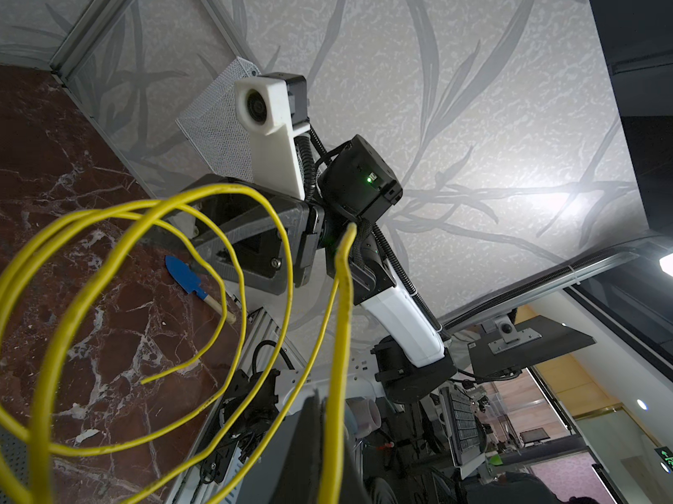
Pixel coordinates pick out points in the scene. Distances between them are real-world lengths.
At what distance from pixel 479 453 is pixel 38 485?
942 mm

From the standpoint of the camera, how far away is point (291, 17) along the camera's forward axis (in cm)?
57.3

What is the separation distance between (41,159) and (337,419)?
692 mm

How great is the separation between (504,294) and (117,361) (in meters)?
0.861

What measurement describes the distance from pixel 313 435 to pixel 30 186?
2.109ft

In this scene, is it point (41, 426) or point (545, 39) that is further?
point (545, 39)

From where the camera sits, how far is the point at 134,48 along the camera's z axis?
1.993ft

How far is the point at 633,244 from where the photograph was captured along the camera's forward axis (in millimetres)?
677

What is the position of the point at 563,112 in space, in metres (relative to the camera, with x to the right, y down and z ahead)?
(0.466, -0.269, 0.609)

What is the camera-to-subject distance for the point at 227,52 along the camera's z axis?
1.975 feet

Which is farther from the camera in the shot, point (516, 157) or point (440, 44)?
point (516, 157)

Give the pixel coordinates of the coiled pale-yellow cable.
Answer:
(341,332)

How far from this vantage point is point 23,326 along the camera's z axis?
0.362m

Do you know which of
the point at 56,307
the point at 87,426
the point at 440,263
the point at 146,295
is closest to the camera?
the point at 87,426

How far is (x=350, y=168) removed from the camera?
268mm

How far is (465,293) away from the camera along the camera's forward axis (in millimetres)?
788

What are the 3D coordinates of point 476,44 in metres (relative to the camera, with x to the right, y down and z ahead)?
(0.274, -0.383, 0.573)

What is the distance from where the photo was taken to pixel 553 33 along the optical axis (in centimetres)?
55.8
